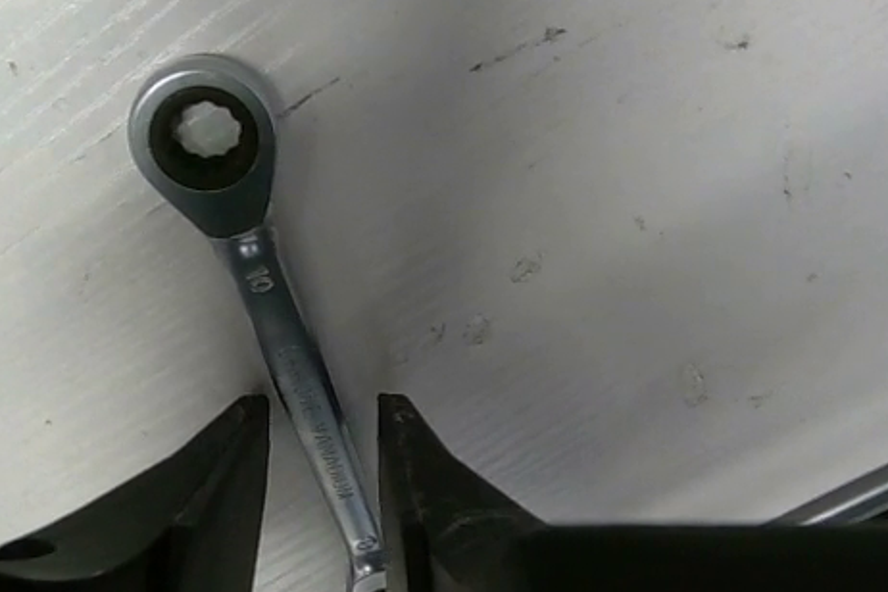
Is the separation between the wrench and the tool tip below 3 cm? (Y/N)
N
